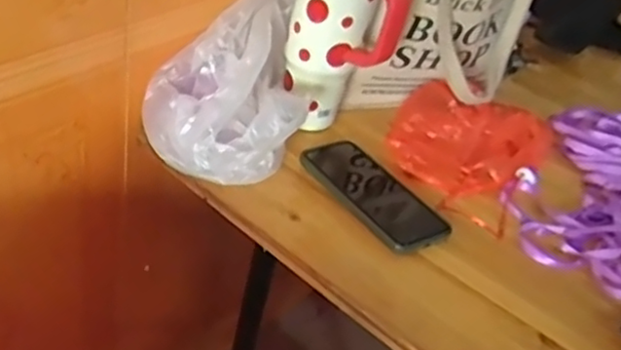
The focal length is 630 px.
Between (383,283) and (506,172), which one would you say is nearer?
(383,283)

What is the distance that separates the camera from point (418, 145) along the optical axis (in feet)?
2.587

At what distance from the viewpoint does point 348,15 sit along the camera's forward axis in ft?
2.307

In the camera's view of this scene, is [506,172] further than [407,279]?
Yes

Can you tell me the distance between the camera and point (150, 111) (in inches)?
27.89

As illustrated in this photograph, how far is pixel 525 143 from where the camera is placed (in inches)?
32.37

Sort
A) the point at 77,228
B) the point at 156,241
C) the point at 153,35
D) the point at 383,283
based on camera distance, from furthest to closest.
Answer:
the point at 156,241, the point at 77,228, the point at 153,35, the point at 383,283

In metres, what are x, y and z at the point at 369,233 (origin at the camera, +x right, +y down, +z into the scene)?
(0.054, 0.060, 0.666)

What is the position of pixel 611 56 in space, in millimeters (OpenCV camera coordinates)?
(434, -174, 1120)

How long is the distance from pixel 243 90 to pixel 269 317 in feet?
2.995

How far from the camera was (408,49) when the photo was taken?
31.50 inches

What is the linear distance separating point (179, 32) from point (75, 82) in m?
0.141

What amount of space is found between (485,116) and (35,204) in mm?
540

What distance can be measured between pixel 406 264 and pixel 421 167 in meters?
0.154

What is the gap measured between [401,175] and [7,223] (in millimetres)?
451

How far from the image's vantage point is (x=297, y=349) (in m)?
1.461

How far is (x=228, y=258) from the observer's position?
1038mm

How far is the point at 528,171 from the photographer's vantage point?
0.788 meters

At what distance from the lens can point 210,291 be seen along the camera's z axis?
1092 mm

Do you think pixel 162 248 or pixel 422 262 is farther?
pixel 162 248

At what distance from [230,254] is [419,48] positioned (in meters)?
0.439

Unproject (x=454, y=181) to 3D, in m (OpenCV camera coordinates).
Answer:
(0.150, 0.010, 0.767)

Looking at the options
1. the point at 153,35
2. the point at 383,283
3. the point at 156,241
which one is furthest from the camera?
the point at 156,241
